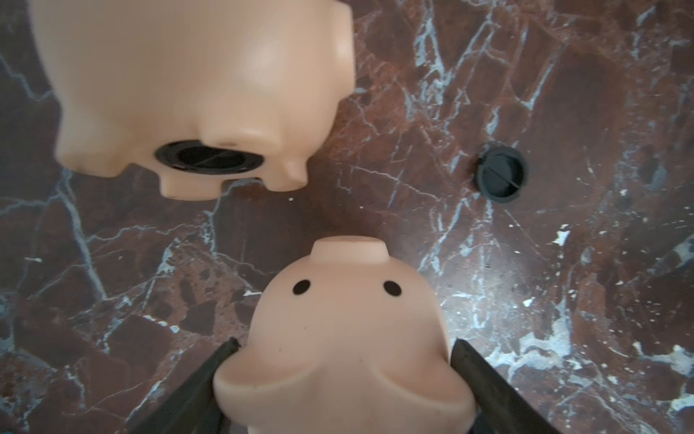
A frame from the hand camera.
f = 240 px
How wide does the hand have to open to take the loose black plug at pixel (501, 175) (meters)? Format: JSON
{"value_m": 0.04}
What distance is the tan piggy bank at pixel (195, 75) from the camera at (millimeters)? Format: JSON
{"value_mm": 73}
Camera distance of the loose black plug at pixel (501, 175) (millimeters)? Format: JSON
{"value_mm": 169}
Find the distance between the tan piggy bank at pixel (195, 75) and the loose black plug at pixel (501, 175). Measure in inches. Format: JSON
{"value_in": 7}
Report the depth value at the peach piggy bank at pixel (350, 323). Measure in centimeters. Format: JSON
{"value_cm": 9}
